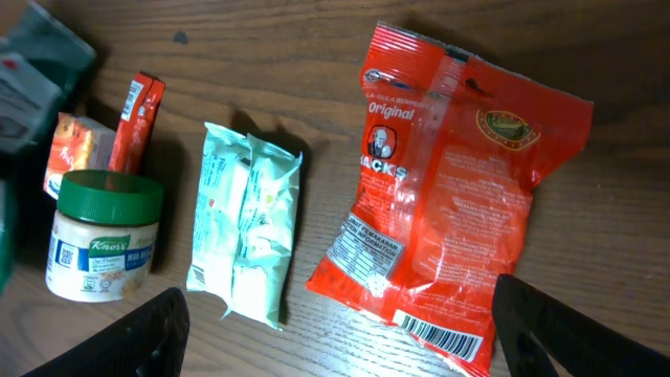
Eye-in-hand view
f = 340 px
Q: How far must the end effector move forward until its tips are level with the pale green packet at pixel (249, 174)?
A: Roughly 12 centimetres.
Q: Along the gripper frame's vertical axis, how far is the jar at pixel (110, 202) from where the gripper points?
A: Down 3 centimetres.
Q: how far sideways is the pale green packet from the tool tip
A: Left 5 centimetres.
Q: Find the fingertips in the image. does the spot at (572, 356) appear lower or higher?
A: Lower.
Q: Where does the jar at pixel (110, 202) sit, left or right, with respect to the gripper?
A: Left.
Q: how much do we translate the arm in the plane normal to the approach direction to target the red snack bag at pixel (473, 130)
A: Right 6 centimetres and up 3 centimetres.
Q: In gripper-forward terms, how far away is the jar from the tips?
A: Roughly 13 centimetres.
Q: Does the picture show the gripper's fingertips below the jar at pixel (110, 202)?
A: Yes.
